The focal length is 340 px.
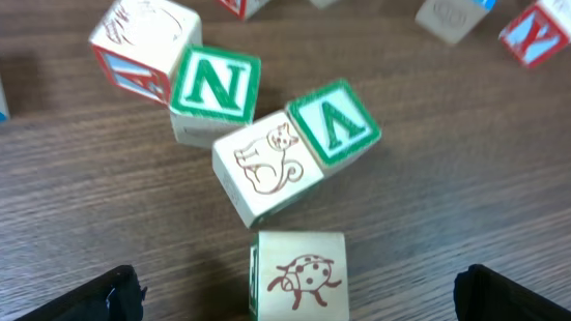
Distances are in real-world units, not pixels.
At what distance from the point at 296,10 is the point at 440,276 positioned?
6.09 inches

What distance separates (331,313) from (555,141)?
0.180 metres

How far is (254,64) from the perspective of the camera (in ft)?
0.436

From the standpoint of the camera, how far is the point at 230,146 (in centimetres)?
12.0

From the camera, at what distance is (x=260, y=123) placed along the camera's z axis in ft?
0.409

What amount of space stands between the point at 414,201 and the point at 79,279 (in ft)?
0.471

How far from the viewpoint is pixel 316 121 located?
130mm

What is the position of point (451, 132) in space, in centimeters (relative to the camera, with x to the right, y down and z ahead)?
(9.0, -1.6, 17.8)

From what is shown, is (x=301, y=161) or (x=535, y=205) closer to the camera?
(x=301, y=161)

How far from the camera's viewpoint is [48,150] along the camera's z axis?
0.450 feet

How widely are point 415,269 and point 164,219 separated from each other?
111mm

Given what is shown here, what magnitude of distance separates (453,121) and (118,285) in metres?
0.173

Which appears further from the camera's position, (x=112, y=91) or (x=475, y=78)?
(x=475, y=78)

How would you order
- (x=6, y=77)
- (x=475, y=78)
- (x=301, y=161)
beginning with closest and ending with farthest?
(x=301, y=161), (x=6, y=77), (x=475, y=78)

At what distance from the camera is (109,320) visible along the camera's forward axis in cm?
8.4

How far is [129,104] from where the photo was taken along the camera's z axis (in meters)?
0.150

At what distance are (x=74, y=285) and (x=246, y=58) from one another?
105 millimetres

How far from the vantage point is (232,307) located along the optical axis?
0.130 m

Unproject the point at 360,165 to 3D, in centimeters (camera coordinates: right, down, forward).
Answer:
(3.6, 0.2, 16.1)

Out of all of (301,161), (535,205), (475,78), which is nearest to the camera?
(301,161)

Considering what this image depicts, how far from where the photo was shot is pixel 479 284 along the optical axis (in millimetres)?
87

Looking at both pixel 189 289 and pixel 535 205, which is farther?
pixel 535 205

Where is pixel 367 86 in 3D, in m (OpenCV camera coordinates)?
(0.044, -0.039, 0.177)
